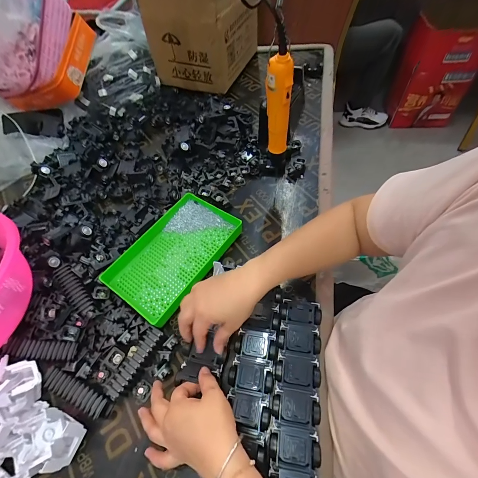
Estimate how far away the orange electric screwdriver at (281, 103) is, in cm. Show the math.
Opposite edges: (279, 53), (274, 154)
Actual span across the view ~ 15.9 cm
Span in pixels = sqrt((279 - 274)**2 + (154 - 53)**2) = 101 px
Focal length ~ 270 px
Distance from the camera = focal length * actual span / span in pixels = 270 * 15.9 / 101 = 42.5 cm
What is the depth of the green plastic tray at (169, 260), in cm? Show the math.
Opposite edges: (212, 205), (128, 304)
Actual span across the view ~ 25.0 cm
Span in pixels = sqrt((212 - 128)**2 + (304 - 205)**2) = 130 px
Distance from the camera = focal length * actual span / span in pixels = 270 * 25.0 / 130 = 51.9 cm
